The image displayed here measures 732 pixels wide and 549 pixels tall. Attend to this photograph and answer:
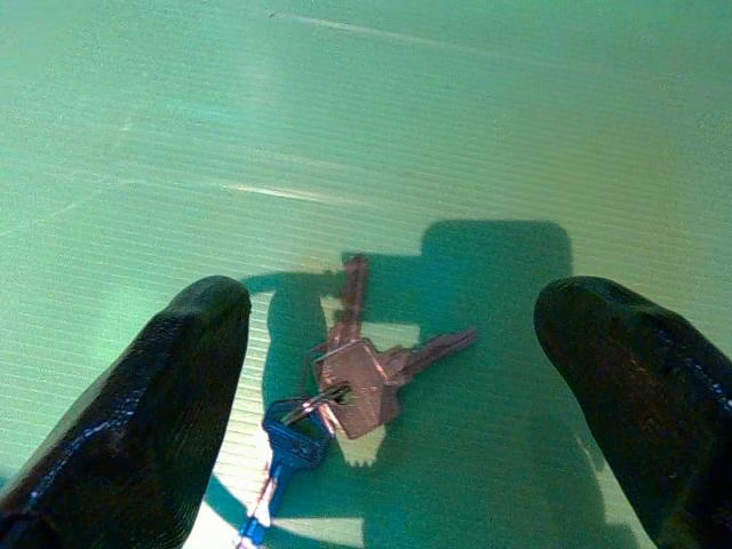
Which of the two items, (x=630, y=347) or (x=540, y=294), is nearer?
(x=630, y=347)

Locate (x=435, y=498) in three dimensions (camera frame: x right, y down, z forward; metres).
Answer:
(0.016, 0.054, 0.112)

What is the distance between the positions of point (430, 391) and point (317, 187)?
0.068 meters

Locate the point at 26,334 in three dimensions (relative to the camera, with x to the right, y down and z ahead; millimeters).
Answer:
(-92, 17, 124)

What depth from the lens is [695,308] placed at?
0.426ft

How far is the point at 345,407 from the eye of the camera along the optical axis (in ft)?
0.374

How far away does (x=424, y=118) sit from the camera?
5.86 inches

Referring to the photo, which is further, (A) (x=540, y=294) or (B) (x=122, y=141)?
(B) (x=122, y=141)

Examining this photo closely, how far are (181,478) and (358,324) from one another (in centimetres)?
6.4

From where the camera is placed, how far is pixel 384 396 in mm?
115

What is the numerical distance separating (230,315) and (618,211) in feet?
0.381

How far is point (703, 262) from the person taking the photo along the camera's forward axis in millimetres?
134

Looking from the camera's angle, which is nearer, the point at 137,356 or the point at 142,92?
the point at 137,356

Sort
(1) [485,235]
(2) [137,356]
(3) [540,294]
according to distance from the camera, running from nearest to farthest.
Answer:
(2) [137,356], (3) [540,294], (1) [485,235]

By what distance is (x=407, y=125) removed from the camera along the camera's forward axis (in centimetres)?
14.8

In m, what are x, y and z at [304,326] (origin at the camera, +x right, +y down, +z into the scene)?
(-0.017, 0.015, 0.124)

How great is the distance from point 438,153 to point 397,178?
0.016 m

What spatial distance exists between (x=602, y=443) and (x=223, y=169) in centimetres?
12.2

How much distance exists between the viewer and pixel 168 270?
0.432 ft

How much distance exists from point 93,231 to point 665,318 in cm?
14.3

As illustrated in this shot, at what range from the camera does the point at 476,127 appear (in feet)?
0.485

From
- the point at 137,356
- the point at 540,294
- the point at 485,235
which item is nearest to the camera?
the point at 137,356

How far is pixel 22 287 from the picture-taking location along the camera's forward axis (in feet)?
0.422
